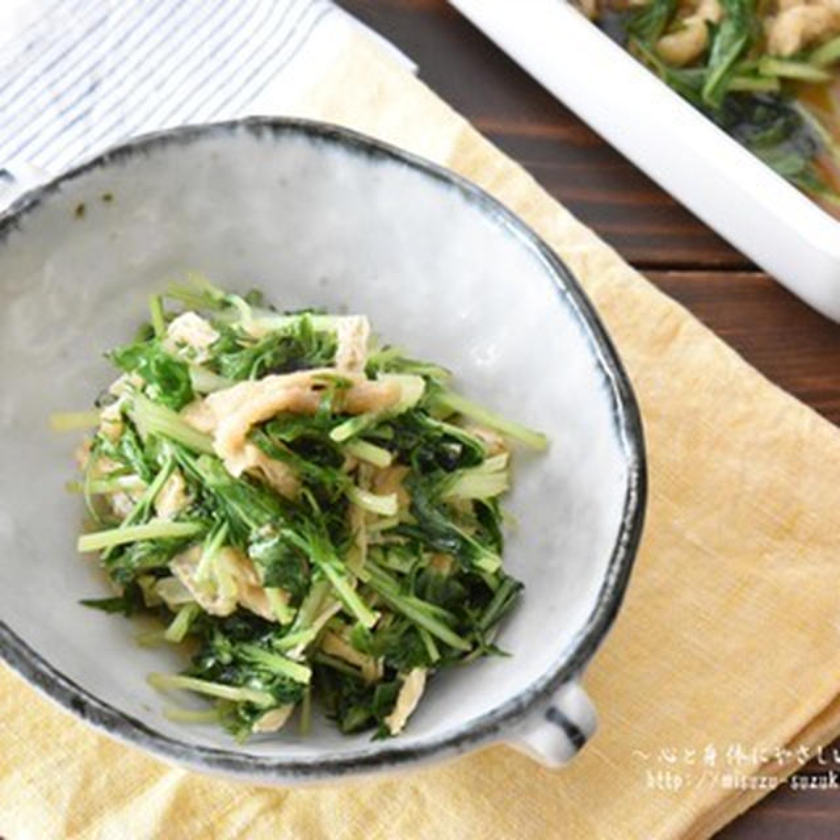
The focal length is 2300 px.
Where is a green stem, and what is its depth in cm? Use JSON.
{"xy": [210, 688], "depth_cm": 52.4}
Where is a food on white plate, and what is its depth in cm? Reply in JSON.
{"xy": [297, 511], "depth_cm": 51.7}
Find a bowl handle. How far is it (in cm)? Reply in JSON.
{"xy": [558, 727], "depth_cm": 49.0}
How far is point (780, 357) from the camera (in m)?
0.65
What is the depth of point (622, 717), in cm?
57.0
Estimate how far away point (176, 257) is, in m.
0.59
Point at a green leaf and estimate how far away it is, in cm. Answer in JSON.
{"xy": [156, 373], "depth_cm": 53.1}
